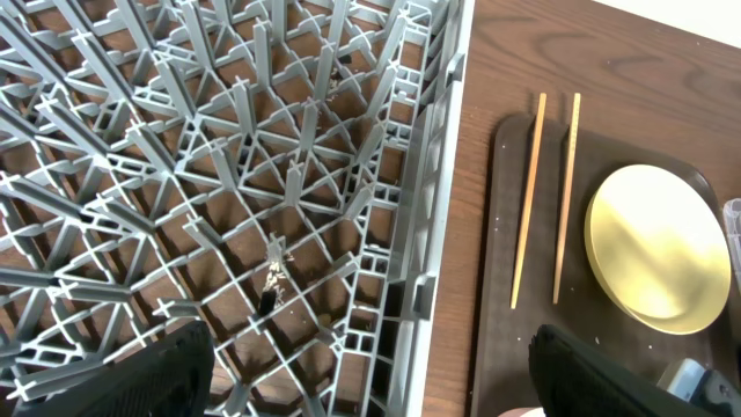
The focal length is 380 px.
1. Tell me if the plate at [654, 236] is wider than 10cm. True or false?
true
